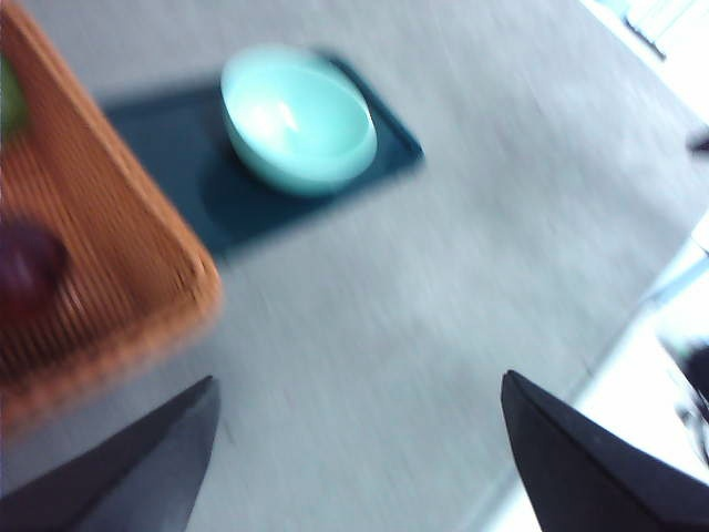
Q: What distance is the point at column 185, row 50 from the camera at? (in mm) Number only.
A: 461
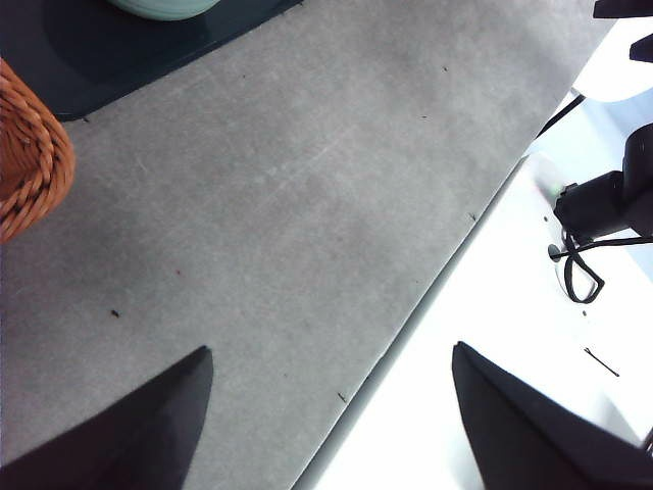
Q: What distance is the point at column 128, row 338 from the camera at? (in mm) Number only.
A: 271
